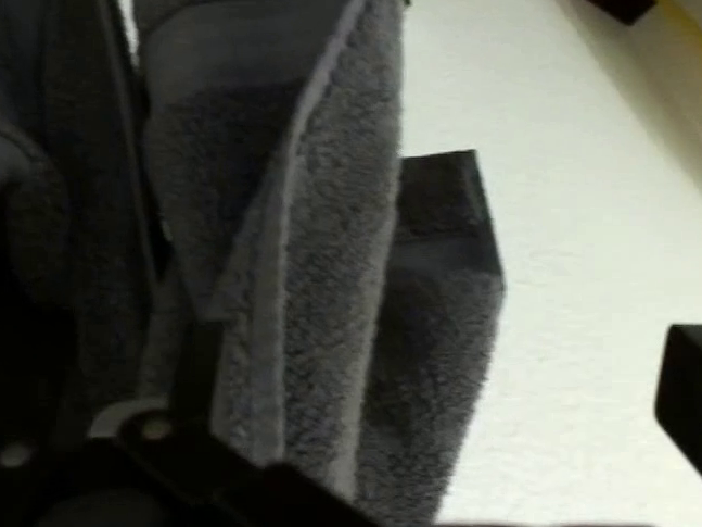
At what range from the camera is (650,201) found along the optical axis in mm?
1108

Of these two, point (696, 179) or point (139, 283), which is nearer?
point (139, 283)

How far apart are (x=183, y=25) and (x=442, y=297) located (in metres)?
0.160

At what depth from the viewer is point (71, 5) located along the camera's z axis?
37.8 centimetres

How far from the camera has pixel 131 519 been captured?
11.2 centimetres

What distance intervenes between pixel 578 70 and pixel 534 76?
162mm

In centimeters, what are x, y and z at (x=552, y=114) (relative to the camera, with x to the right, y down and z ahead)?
(26.7, -19.9, 107.8)

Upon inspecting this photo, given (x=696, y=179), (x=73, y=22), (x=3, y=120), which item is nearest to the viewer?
(x=3, y=120)

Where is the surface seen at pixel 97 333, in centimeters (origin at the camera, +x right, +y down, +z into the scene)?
(-10.0, 2.7, 31.0)

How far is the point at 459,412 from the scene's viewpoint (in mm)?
343

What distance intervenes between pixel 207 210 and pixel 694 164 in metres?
1.188

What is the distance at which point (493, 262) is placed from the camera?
1.200 ft

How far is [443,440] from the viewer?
0.337 meters

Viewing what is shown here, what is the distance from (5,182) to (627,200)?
929mm

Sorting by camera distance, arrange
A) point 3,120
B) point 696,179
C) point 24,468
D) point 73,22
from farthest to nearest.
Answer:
1. point 696,179
2. point 73,22
3. point 3,120
4. point 24,468

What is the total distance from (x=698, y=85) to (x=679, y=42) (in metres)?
0.086

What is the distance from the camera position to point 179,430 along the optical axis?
0.114 m

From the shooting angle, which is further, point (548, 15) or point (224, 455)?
point (548, 15)

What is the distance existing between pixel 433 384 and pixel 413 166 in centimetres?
12.1

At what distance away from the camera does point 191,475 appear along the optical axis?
0.103 m

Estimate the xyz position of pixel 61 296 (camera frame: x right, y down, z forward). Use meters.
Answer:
(-0.118, 0.013, 0.317)

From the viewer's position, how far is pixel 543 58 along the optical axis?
117.8cm

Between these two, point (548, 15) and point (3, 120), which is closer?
point (3, 120)
